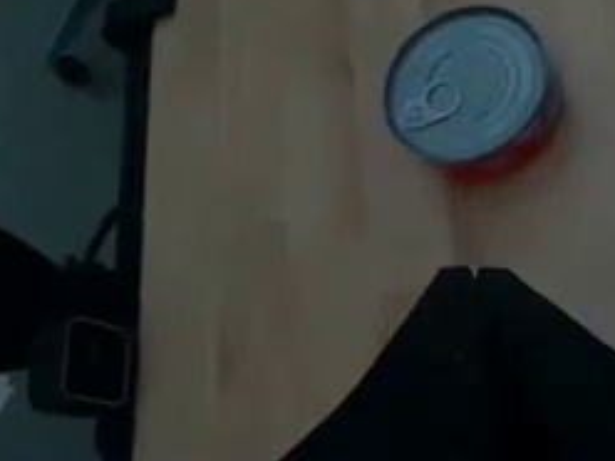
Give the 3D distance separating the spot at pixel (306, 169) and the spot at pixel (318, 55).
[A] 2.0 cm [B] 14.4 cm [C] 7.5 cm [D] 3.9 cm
C
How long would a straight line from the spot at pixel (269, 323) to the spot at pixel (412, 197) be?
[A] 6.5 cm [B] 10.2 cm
B
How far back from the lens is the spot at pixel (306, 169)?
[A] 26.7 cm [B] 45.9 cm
B
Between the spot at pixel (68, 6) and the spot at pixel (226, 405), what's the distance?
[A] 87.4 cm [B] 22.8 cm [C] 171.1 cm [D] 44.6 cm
C
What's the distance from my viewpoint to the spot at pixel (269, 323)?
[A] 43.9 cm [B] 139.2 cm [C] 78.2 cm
A
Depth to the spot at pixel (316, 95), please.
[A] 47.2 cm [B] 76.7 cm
A
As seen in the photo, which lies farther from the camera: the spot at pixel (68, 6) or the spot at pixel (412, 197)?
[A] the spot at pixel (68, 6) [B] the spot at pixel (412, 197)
A
